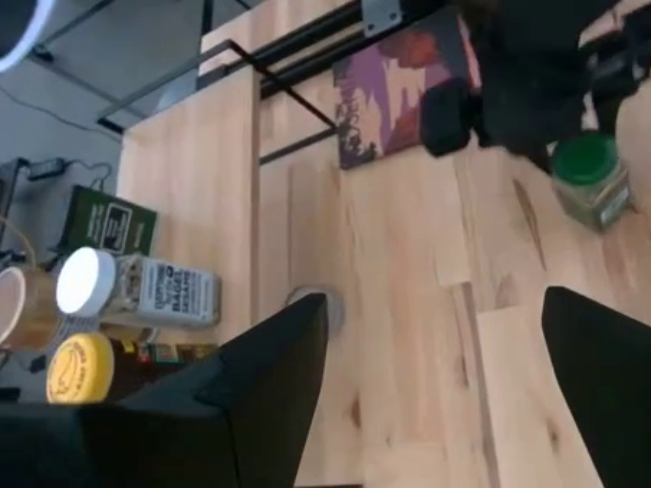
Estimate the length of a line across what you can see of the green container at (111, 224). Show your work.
Actual size ≈ 7.4 cm
Edges: (67, 217), (153, 239)
Size in pixels = √((153 - 67)² + (239 - 217)²) = 89 px
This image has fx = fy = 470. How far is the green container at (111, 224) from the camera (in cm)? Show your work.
Distance from the camera = focal length · actual size / size in pixels = 470 · 7.4 / 89 = 39.1 cm
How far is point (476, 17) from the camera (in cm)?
27.6
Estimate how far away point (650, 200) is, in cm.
39.2
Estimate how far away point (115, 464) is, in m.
0.041
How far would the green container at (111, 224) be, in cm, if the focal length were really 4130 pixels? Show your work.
Distance from the camera = focal length · actual size / size in pixels = 4130 · 7.4 / 89 = 343.4 cm
